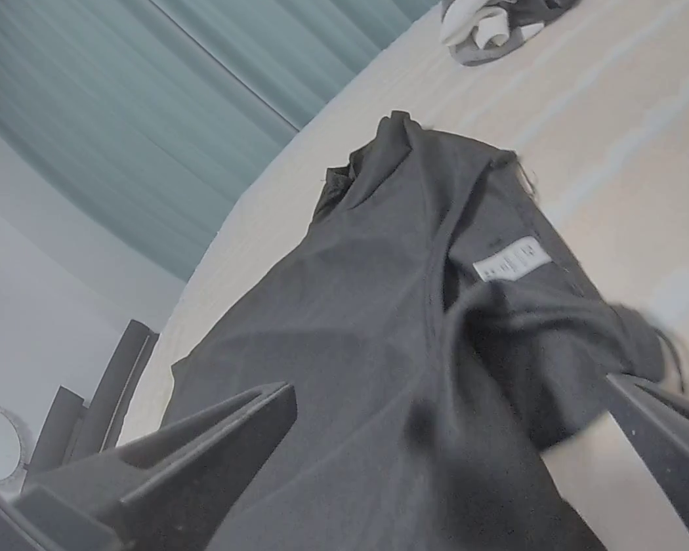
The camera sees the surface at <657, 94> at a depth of 11.0 centimeters.
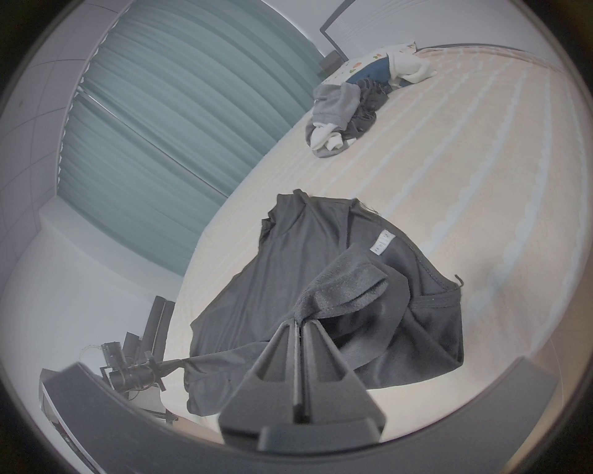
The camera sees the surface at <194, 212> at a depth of 170.3 centimeters.
